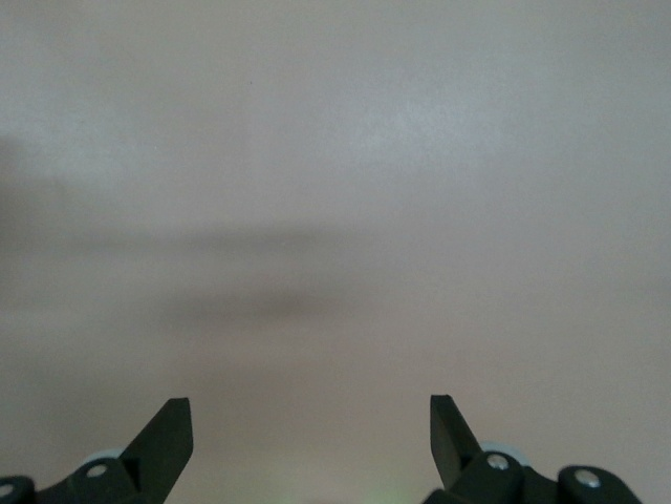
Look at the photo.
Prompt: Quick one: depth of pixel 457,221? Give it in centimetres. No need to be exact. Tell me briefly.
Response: In this image, the depth of pixel 457,221 is roughly 56cm.

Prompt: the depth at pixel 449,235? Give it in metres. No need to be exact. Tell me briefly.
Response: In camera coordinates, pixel 449,235 has a depth of 0.56m.

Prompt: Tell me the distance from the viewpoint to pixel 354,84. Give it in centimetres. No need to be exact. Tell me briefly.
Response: Measured from the camera, pixel 354,84 is 53cm away.

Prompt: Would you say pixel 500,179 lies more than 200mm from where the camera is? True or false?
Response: True

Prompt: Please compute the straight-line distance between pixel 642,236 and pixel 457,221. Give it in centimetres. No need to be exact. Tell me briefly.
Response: The direct distance between pixel 642,236 and pixel 457,221 works out to 25cm.

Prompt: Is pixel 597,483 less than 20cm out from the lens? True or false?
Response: True

